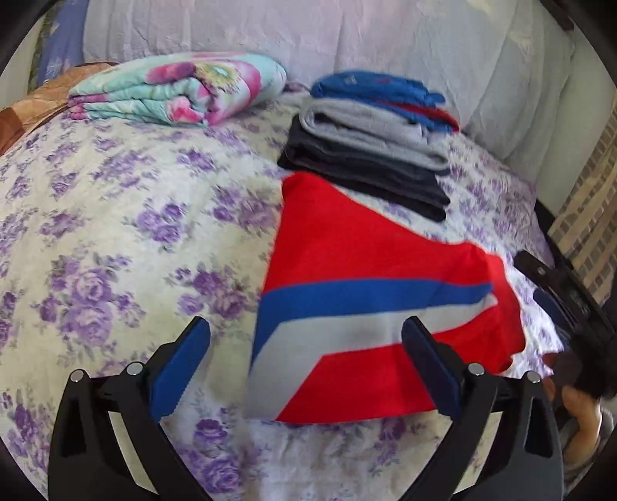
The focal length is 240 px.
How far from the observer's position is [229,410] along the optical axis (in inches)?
3.84

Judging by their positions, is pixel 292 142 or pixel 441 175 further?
pixel 441 175

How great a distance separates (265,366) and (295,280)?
0.167ft

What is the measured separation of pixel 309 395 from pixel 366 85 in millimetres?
362

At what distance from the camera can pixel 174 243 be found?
0.515 ft

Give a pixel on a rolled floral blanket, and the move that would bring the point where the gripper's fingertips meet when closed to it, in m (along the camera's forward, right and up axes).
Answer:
(181, 93), offset (0.136, -0.190, 0.283)

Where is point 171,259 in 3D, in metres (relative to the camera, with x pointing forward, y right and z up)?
(0.147, -0.093, -0.004)

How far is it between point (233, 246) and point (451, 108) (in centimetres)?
75.6

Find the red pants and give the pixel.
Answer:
[347,270]

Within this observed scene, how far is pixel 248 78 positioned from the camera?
33.8 centimetres

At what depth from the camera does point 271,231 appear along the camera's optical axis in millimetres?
202

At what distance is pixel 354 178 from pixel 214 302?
0.244 meters

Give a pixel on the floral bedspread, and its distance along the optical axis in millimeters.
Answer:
(116, 216), 141 millimeters

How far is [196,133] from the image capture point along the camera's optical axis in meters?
0.273

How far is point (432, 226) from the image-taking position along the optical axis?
1.030ft

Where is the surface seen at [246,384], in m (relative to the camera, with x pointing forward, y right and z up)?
(0.111, -0.031, -0.070)

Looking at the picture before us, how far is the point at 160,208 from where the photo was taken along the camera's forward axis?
0.169 metres

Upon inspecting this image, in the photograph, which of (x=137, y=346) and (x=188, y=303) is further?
(x=188, y=303)

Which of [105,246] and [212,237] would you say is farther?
[212,237]

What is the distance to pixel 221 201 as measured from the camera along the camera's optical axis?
20.8 centimetres
